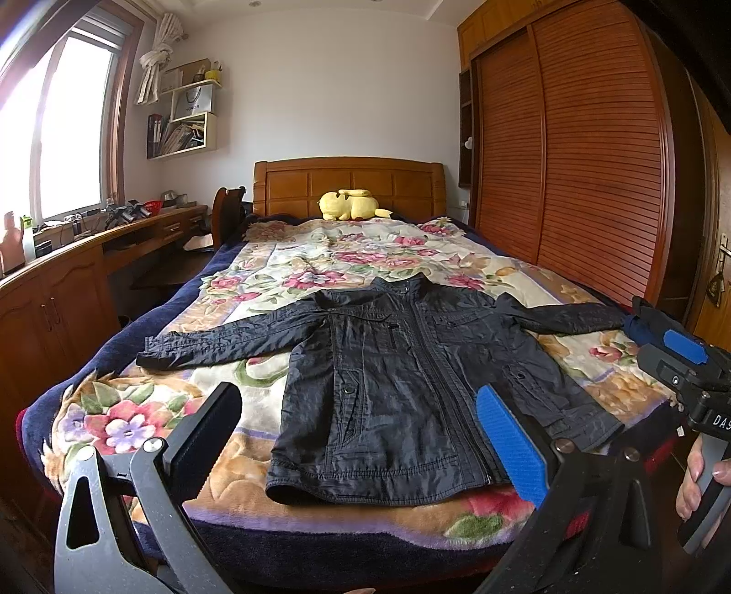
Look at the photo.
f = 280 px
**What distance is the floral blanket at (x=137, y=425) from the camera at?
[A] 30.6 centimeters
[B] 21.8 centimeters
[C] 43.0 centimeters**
A

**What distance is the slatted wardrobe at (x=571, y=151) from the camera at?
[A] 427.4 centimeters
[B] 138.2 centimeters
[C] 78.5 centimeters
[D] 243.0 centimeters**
C

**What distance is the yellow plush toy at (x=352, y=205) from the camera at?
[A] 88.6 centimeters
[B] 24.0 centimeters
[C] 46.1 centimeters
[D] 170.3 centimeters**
D

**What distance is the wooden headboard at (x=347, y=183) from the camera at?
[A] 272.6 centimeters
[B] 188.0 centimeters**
B

